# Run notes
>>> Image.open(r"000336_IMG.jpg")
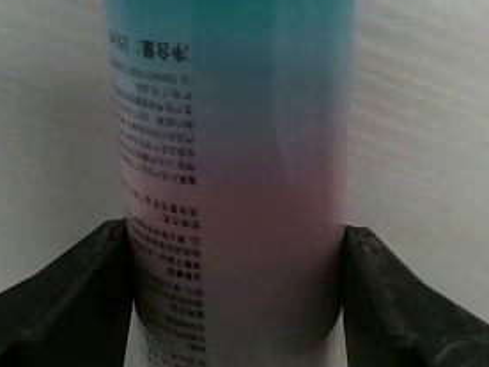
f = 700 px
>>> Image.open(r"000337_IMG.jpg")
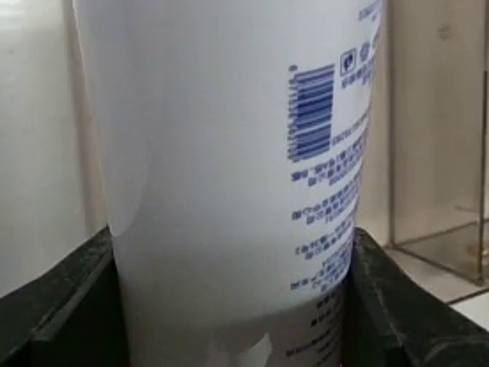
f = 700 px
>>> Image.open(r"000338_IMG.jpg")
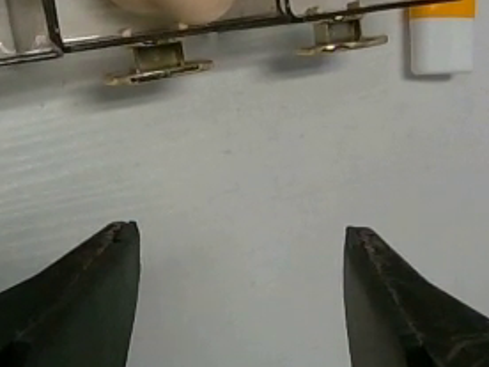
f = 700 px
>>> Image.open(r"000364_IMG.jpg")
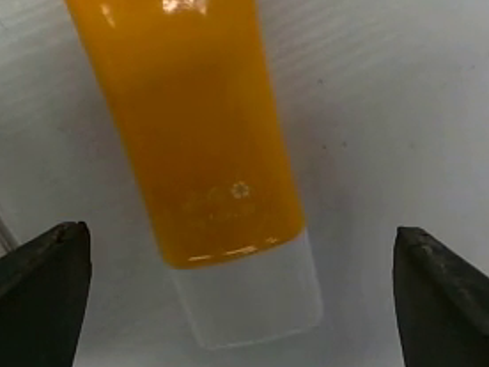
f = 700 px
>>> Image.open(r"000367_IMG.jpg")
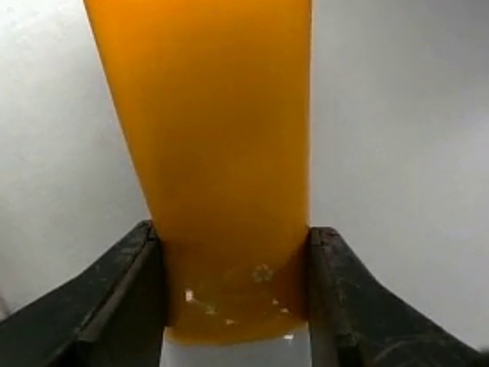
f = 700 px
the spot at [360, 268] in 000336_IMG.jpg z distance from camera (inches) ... 4.6
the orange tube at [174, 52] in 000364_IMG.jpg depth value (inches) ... 5.6
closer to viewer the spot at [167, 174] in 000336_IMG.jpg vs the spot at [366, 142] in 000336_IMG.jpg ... spot at [167, 174] in 000336_IMG.jpg
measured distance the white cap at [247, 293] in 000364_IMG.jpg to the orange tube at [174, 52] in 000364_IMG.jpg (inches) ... 2.4
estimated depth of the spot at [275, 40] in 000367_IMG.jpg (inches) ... 4.8
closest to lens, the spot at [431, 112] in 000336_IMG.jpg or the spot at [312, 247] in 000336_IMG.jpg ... spot at [312, 247] in 000336_IMG.jpg
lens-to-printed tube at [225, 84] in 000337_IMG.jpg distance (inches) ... 3.3
